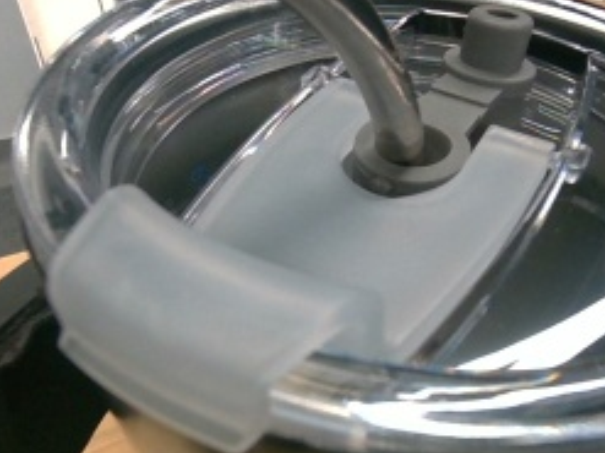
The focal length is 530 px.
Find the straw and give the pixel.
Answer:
[349,42]

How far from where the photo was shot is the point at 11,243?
1395 millimetres

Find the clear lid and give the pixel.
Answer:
(447, 204)

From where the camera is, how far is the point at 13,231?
1.433 metres

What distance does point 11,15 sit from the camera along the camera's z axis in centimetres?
150.5

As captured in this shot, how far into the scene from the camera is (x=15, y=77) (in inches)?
62.79

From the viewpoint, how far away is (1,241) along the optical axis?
140.6 centimetres
